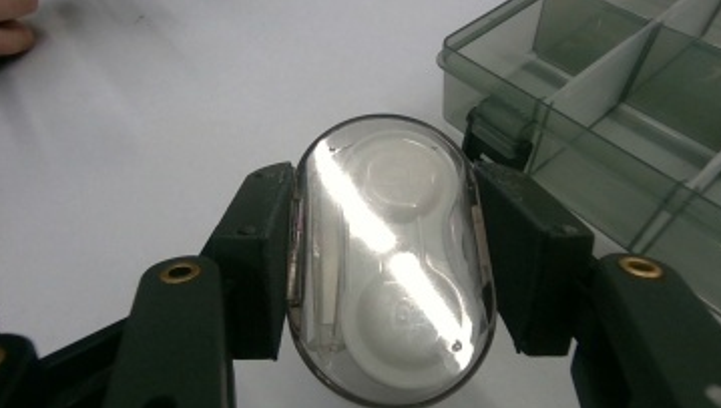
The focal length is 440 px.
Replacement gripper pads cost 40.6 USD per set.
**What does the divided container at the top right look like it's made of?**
It looks like clear, greenish plastic.

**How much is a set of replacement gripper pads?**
A set costs 40.6 USD.

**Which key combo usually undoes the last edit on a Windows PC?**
Ctrl+Z

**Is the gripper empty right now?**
No, it's holding something

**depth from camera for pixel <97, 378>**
It's roughly 6.4 centimetres from the lens.

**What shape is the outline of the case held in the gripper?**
Oval with rounded ends

